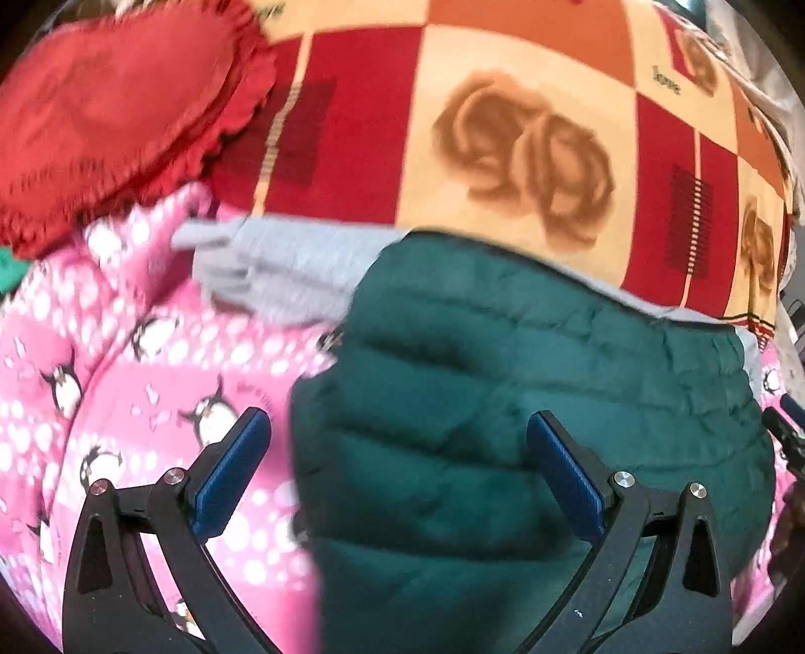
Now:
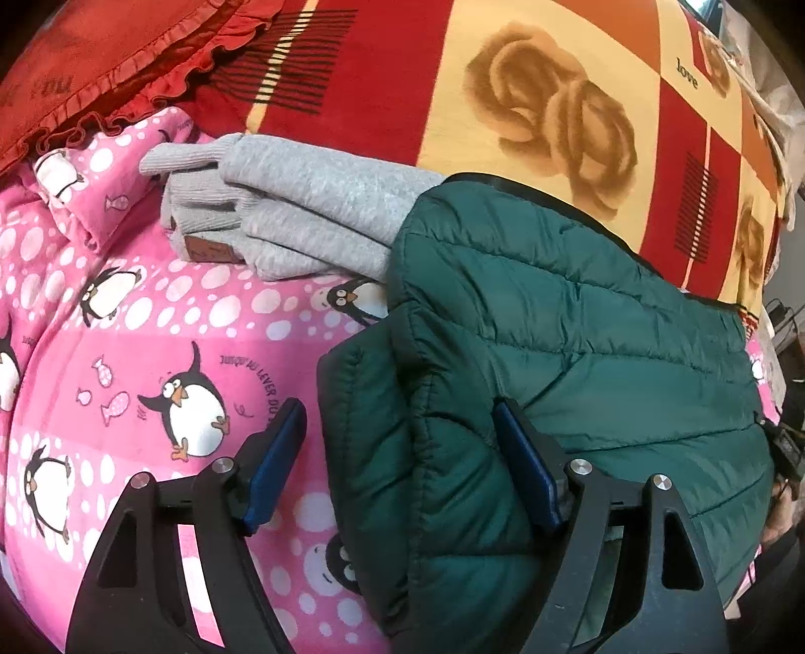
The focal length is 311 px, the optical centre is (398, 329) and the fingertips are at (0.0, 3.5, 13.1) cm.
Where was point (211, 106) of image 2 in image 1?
[224, 182]
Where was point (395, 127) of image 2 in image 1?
[374, 192]
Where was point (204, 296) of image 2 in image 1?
[227, 340]
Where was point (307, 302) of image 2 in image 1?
[302, 346]
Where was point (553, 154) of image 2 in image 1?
[522, 196]
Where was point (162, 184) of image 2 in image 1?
[190, 249]
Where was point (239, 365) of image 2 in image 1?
[250, 392]
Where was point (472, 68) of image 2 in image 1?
[438, 126]
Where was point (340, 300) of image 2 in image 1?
[327, 344]
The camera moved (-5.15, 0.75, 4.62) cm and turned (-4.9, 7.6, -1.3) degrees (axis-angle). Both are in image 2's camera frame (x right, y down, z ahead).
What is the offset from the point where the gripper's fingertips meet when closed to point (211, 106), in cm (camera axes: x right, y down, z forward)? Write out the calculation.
Same point in image 1: (224, 182)
Lens distortion: too large to triangulate
Depth ~ 16.7 cm
Right of the camera ~ -15.1 cm
Down from the camera ~ -18.0 cm
Offset = (right, down, depth) - fingertips = (-15.1, -18.0, 16.7) - (0.0, 3.5, 13.1) = (-15.1, -21.5, 3.6) cm
Between the fingers? no
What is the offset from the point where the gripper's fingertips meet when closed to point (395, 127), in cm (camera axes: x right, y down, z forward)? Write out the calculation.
Same point in image 1: (374, 192)
Lens distortion: noticeable, but triangulation still works here
With the camera's turn undone = (374, 192) rotated by (4.9, -7.6, 1.3) degrees = (333, 155)
Shift in x = 333 - 395 = -62 px
Pixels from centre = 333 - 398 = -65 px
Depth = (focal length * move right - pixels from centre * move ahead) / shift = (311 * (-5.15) - (-65) * 4.62) / (-62) = (-1601.65 - (-300.3)) / (-62) = -1301.35 / (-62) = 21.0 cm
Right of the camera ~ -0.2 cm
Down from the camera ~ -16.1 cm
Offset = (right, down, depth) - fingertips = (-0.2, -16.1, 21.0) - (0.0, 3.5, 13.1) = (-0.2, -19.6, 7.9) cm
Between the fingers? no
